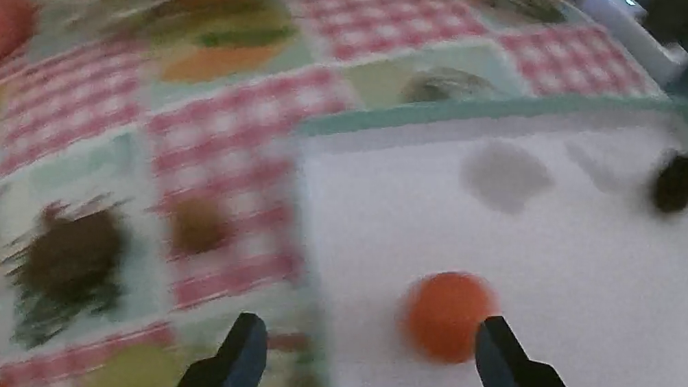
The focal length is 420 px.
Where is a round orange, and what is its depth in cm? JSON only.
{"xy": [445, 305], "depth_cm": 16.3}
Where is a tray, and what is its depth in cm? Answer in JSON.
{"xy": [666, 317], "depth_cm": 19.6}
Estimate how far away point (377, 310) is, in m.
0.192
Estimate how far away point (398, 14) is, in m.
0.292
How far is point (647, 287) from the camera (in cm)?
20.5
